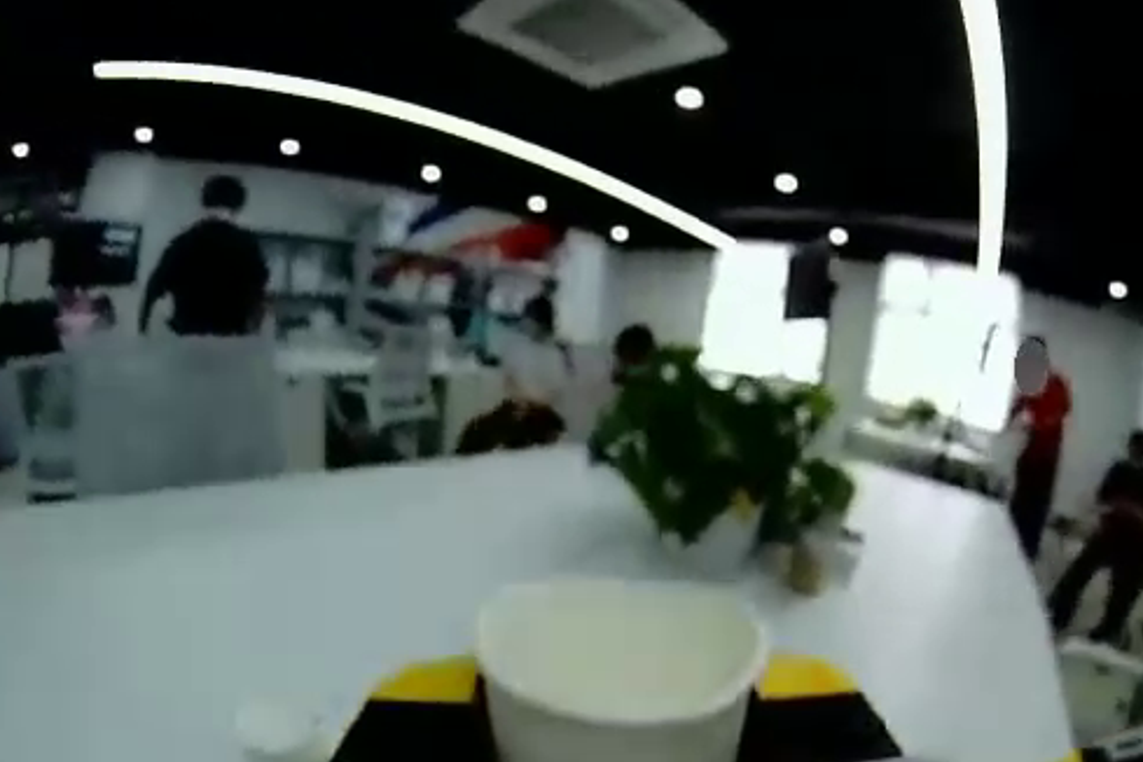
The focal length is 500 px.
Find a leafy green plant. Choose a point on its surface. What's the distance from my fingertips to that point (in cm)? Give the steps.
Where the fingertips would meet: at (591, 636), depth ≈ 12.4 cm
Leafy green plant: at (702, 447), depth ≈ 58.2 cm
Ahead = object depth - fingertip depth = 58.2 - 12.4 = 45.8 cm
Right of the fingertips ≈ 12.2 cm
Down from the fingertips ≈ -4.6 cm
Total distance = √(ahead² + right² + down²) = √(45.8² + 12.2² + (-4.6)²) = 47.6 cm
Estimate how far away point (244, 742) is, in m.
0.19
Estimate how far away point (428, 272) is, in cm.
505.4
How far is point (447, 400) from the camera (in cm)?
286.7
